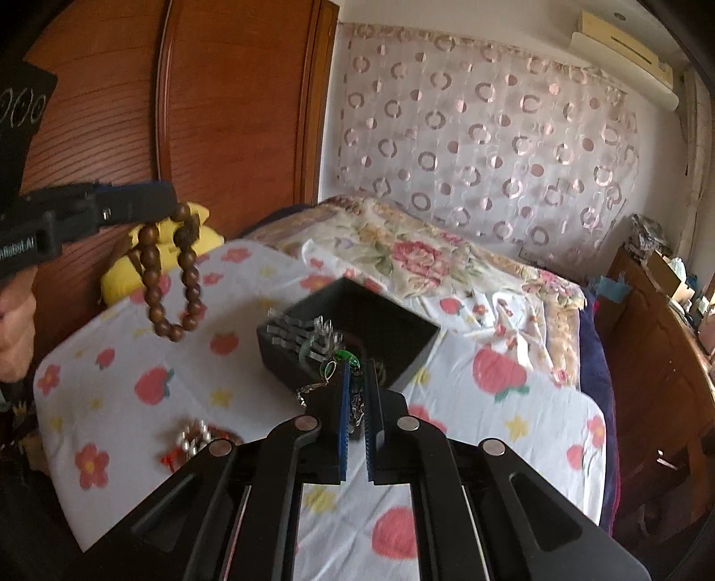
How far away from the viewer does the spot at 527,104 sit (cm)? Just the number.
118.7
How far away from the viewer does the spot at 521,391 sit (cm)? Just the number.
27.2
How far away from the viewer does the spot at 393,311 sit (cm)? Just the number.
28.7
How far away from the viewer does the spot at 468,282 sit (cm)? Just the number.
96.6
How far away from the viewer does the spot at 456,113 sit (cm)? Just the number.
147.3
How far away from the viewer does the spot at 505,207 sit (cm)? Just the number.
166.3
